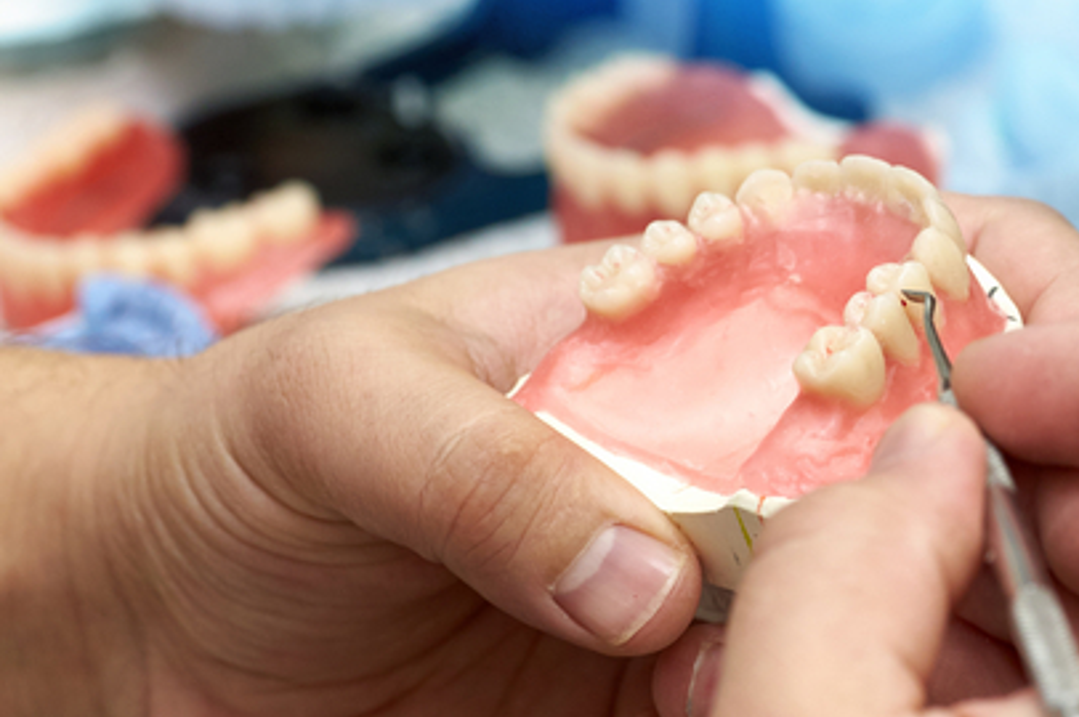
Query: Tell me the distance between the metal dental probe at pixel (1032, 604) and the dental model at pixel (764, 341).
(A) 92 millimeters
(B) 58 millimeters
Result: (A) 92 millimeters
